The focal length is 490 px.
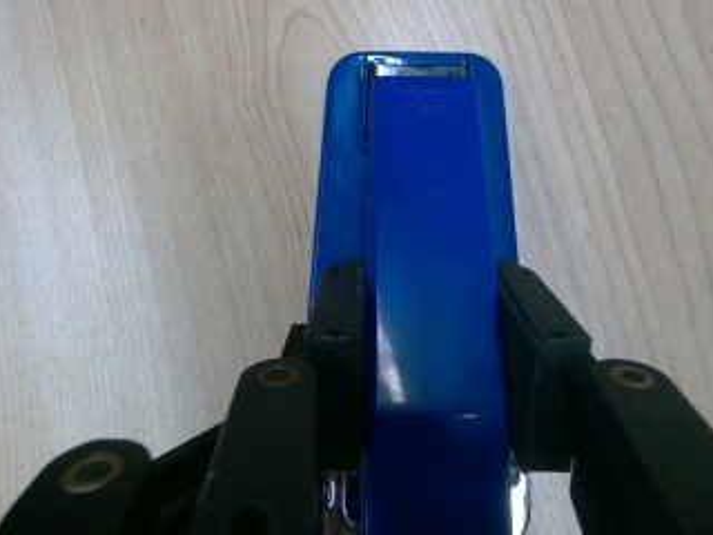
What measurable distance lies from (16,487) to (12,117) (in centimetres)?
11.0

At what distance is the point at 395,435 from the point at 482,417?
1.5 centimetres

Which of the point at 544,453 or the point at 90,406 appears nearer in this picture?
the point at 544,453

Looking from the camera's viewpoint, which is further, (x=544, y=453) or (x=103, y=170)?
(x=103, y=170)

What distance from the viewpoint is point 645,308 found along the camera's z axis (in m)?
0.13

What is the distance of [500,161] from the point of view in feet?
0.43

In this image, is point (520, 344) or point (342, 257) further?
point (342, 257)

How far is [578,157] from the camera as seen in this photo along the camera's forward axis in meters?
0.14

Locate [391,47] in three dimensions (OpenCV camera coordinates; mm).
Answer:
(10, -66, 144)

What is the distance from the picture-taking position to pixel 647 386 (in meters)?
0.06

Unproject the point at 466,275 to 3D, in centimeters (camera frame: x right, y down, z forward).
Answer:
(2.0, 0.1, 8.8)

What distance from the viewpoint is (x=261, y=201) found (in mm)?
144

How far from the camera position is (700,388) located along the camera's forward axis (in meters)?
0.13

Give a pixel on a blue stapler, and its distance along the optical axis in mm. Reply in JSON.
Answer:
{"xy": [417, 224], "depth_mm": 92}

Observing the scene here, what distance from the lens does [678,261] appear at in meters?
0.13

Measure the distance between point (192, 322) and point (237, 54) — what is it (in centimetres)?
8.1

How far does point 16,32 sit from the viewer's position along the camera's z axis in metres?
0.16

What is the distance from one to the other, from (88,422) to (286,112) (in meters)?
0.11
